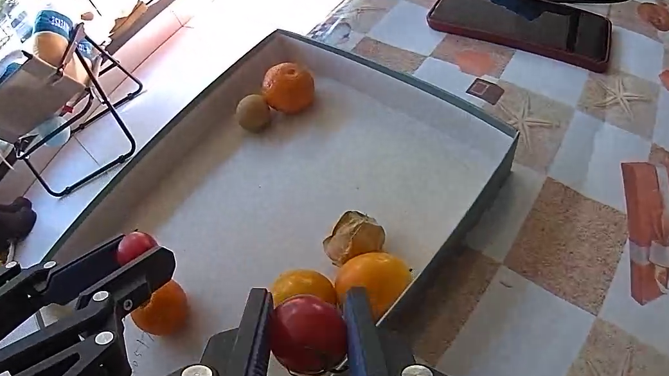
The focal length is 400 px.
> If the camera photo were rotated 180 degrees, which side of the tangerine at (163, 313) would the orange at (288, 87) appear on: right or left?
left
> Ranking the objects by how close they appear to the image's bottom edge, closest first, does the phone rank above the tangerine at (163, 313)?
no
> With a horizontal ruler's zero at the left edge of the photo, which has the smaller reading, the phone or the tangerine at (163, 313)?
the tangerine
> If the image is turned a quarter turn counterclockwise, does the orange at (288, 87) end up lower or higher than the phone?
lower
